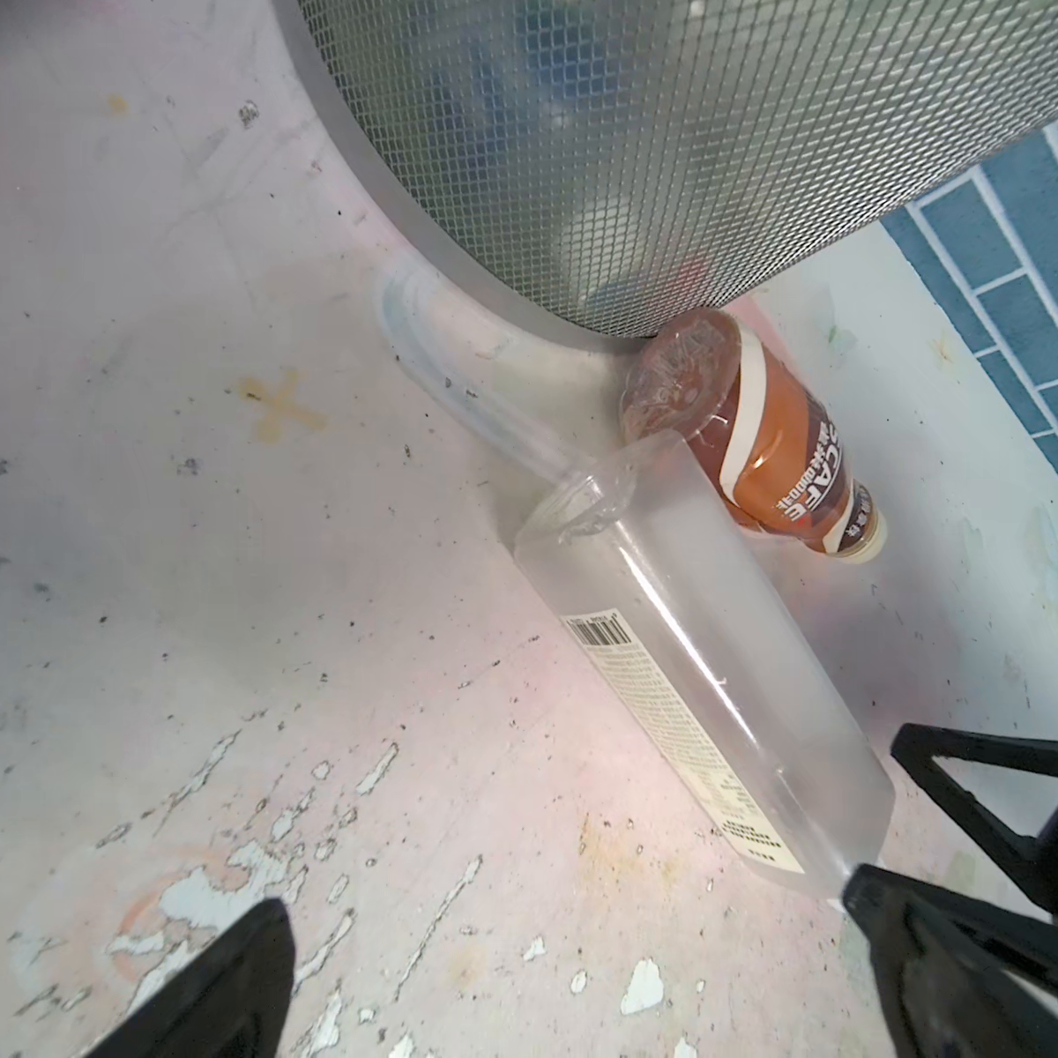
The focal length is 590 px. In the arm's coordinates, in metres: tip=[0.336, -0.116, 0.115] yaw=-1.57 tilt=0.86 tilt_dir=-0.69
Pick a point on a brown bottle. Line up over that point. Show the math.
Brown bottle: pixel (711, 387)
Spot straight below the gripper: (362, 809)
Error right in the image ≈ 0.091 m
Error up in the image ≈ 0.127 m
Image right, in the arm's axes = (cos(yaw), sin(yaw)) = (cos(-1.57), sin(-1.57)) = (0.001, -1.000)
Image up, in the arm's axes = (-sin(yaw), cos(yaw)) = (1.000, 0.001)
Move = error right × image right + error up × image up = 0.091 × (0.001, -1.000) + 0.127 × (1.000, 0.001) = (0.127, -0.091) m
New position = tip + move = (0.336, -0.116) + (0.127, -0.091) = (0.463, -0.207) m
Length of the move = √(0.127² + (-0.091)²) = 0.156 m
Already lined up (within 0.02 m)? 0.156 ≥ 0.02, so no
